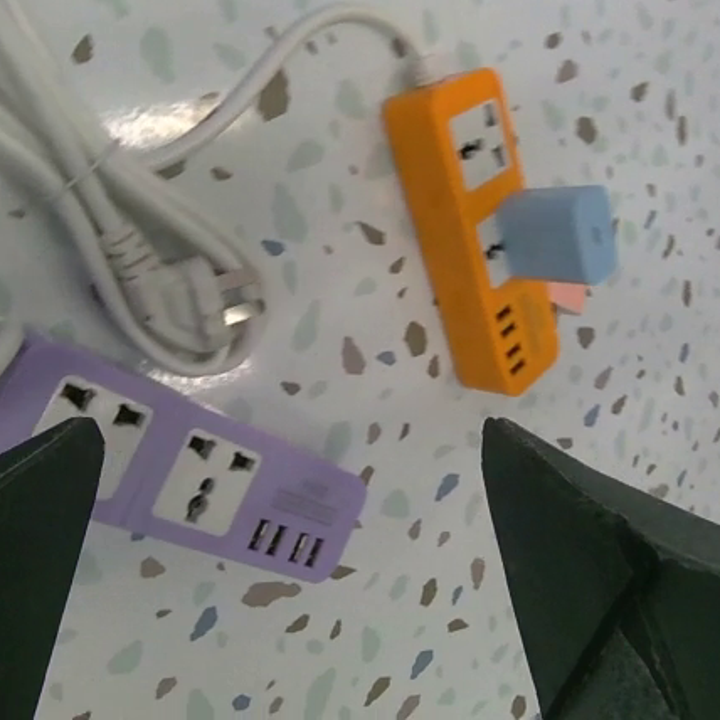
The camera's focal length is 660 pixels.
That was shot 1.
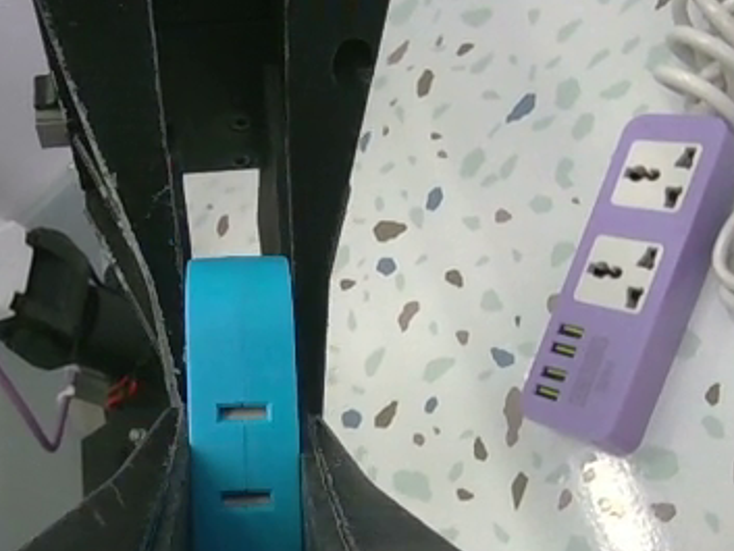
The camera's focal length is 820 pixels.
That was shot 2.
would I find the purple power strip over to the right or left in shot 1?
left
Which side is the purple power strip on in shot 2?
right
